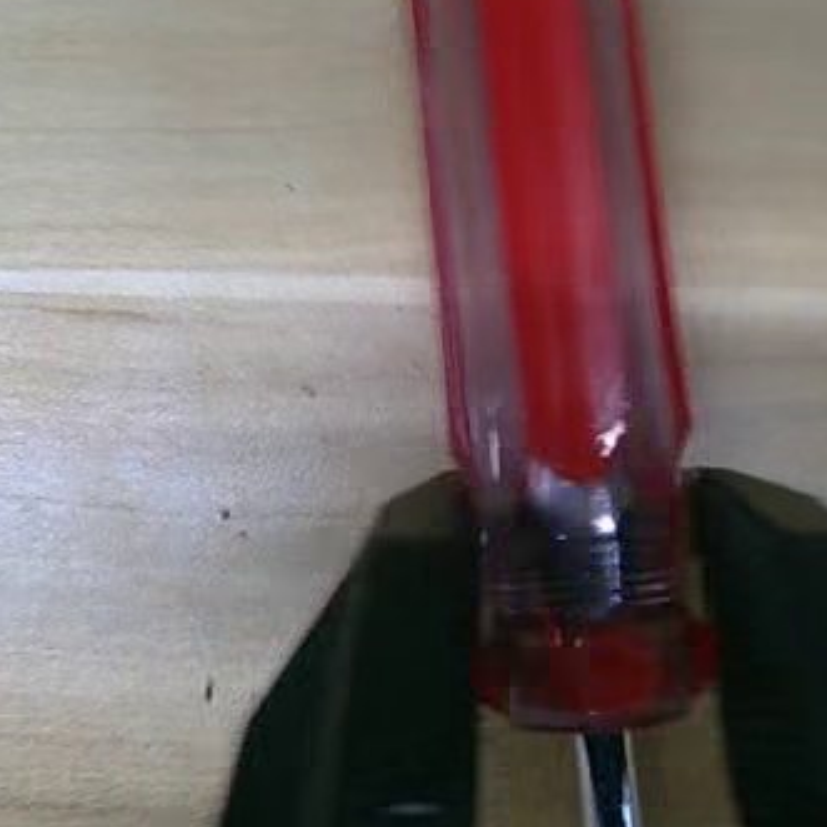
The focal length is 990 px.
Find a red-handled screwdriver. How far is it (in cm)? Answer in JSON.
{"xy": [545, 256], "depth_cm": 9.2}
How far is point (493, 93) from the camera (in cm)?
9.5
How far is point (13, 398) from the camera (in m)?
0.112
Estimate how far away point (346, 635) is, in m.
0.072
